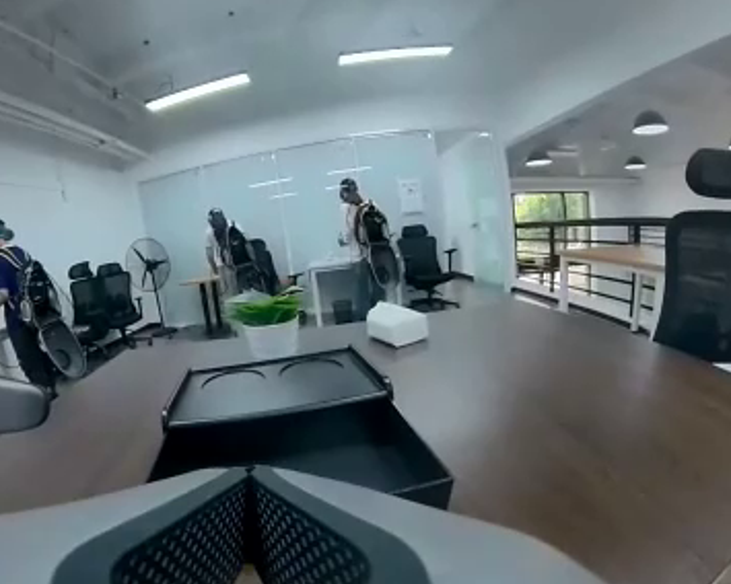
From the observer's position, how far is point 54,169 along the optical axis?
7.516 ft

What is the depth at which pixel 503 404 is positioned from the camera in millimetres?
407

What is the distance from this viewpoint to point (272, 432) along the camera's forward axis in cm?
28.5

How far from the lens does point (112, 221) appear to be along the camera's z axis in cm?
326.8

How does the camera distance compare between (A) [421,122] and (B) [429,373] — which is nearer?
(B) [429,373]

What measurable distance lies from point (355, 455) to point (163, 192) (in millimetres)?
4707

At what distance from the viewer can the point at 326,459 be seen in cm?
29.7

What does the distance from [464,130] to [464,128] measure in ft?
0.123

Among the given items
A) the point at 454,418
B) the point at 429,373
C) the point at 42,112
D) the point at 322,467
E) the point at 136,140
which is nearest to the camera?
the point at 322,467

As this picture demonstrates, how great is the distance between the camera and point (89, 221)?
284.5 centimetres

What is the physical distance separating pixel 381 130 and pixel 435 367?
4.215 metres

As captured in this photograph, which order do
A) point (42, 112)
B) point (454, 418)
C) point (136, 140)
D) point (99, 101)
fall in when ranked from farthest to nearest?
1. point (136, 140)
2. point (99, 101)
3. point (42, 112)
4. point (454, 418)

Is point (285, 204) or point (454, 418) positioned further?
point (285, 204)

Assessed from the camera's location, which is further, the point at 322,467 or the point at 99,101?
the point at 99,101

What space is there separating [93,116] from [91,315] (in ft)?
8.352

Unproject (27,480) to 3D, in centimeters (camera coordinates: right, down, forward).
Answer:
(-38.4, 23.1, 18.4)

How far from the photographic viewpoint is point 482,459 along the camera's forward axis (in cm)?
30.1

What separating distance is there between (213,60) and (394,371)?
4.387 meters

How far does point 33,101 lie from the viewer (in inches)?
65.00

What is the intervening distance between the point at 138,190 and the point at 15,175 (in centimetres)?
193.2

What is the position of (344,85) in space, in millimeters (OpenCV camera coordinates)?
(-118, -2767, 3894)

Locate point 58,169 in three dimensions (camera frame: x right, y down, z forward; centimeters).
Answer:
(-340.4, -160.0, 235.9)

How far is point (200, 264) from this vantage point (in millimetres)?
3886
